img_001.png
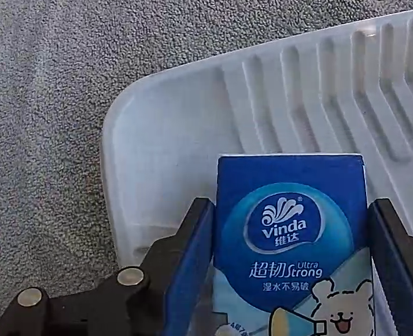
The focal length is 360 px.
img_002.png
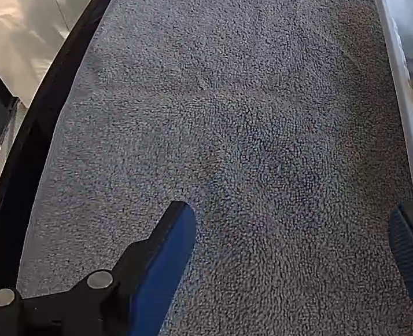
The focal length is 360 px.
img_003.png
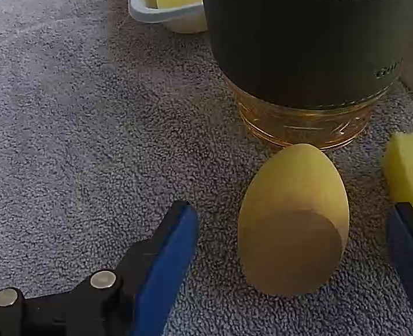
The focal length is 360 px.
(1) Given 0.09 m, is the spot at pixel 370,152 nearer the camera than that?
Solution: Nope
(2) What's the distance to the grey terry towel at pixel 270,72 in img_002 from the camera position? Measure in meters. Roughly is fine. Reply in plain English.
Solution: The range from the camera to the grey terry towel at pixel 270,72 in img_002 is 0.22 m.
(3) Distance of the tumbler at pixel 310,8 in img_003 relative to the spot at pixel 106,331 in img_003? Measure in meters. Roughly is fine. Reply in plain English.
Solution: The segment joining the spot at pixel 106,331 in img_003 and the tumbler at pixel 310,8 in img_003 has a length of 0.10 m.
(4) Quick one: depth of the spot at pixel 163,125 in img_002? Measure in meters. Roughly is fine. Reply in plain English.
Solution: The estimated depth of the spot at pixel 163,125 in img_002 from the camera is 0.21 m.
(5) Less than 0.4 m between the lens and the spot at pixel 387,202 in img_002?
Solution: Yep
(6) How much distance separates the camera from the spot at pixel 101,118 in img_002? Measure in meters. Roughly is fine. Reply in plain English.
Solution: The depth of the spot at pixel 101,118 in img_002 is 0.22 m.
